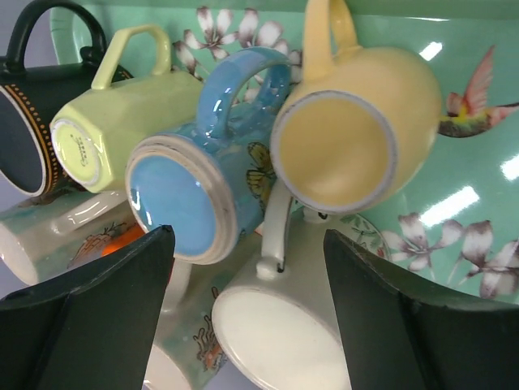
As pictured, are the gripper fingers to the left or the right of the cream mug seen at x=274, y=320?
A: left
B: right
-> A
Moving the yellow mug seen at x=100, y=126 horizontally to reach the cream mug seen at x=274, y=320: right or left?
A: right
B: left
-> A
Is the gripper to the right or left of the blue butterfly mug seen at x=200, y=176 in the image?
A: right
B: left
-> A
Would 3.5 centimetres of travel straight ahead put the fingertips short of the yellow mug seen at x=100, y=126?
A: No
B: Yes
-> B
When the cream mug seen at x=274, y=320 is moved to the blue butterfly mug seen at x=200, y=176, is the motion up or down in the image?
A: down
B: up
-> B
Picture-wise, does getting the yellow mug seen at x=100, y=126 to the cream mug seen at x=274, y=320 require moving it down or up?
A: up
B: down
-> B
